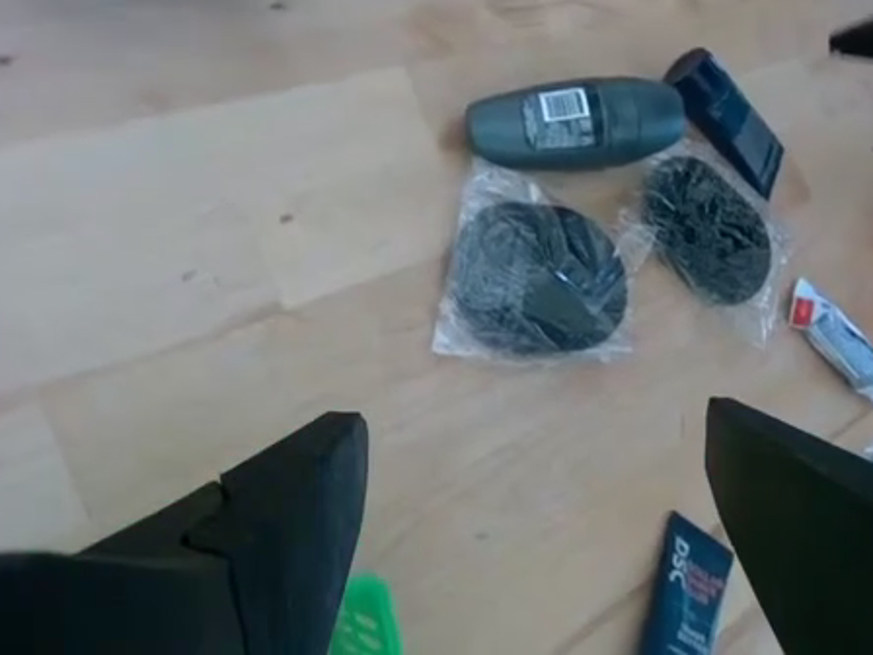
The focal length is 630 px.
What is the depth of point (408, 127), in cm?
30.4
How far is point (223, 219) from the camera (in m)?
0.261
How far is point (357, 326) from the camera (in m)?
0.277
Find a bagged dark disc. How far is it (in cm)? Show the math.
Pixel: (536, 277)
Edge pixels: (538, 205), (538, 355)
Size in the image = 355 - 205 = 150 px
Real size: about 7.6 cm
Distance = focal length * real size / size in the image = 630 * 7.6 / 150 = 31.9 cm
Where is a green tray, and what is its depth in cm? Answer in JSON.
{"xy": [373, 595], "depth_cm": 20.1}
